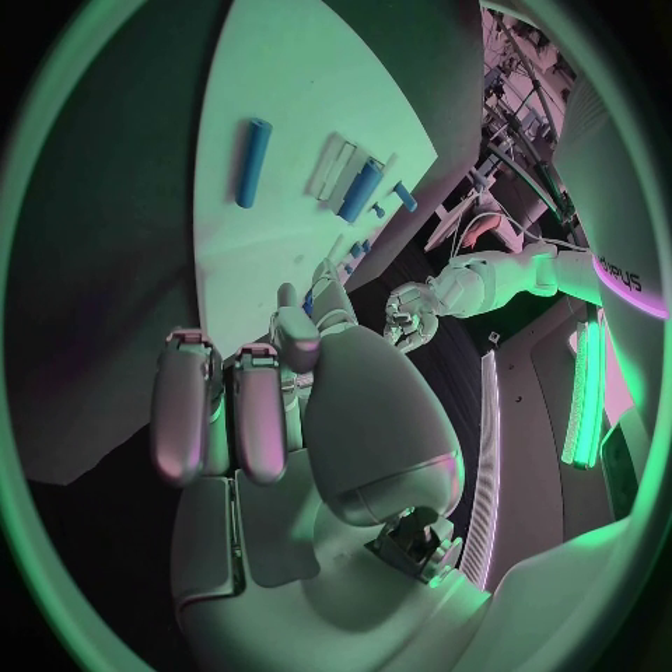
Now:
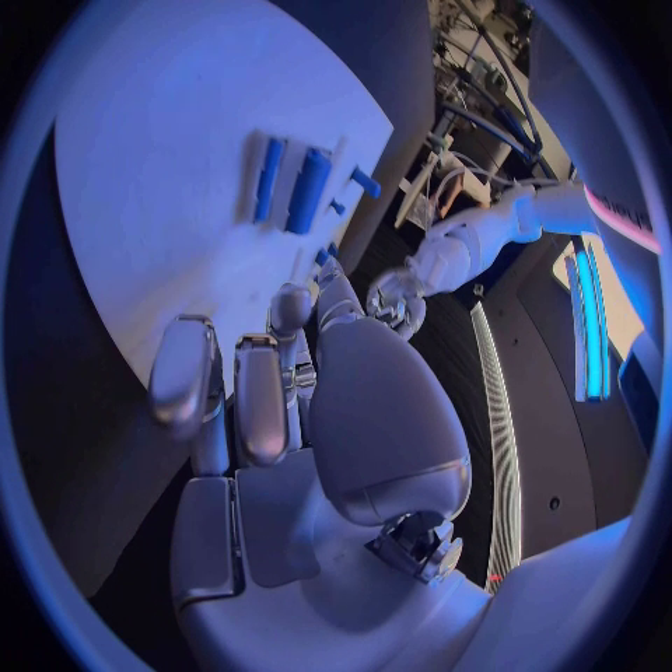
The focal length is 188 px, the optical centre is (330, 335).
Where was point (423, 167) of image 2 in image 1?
[462, 200]
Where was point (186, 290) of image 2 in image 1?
[254, 229]
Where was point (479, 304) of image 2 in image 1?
[492, 352]
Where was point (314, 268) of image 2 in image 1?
[347, 256]
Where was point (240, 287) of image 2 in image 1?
[289, 246]
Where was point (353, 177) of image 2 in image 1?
[395, 189]
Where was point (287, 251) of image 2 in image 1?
[332, 232]
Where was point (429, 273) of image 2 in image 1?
[445, 294]
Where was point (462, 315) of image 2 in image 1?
[473, 357]
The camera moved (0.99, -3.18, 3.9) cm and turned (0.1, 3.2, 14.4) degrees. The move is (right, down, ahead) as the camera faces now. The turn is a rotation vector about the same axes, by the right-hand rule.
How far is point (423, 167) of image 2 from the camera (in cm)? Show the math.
In image 1: (462, 200)
Lens distortion: too large to triangulate
Depth by eye: about 123.3 cm
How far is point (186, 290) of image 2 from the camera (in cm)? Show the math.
In image 1: (254, 229)
Lens distortion: too large to triangulate
Depth by eye: about 11.7 cm
